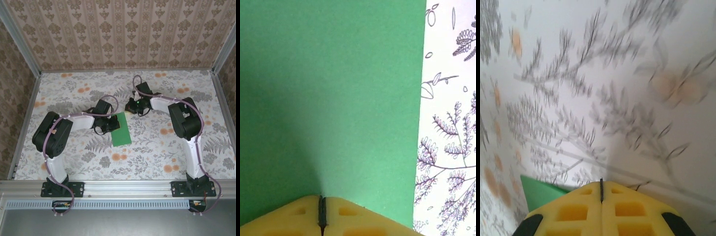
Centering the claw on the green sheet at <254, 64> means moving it 17mm to the left and 51mm up.
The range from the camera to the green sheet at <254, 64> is 70mm.
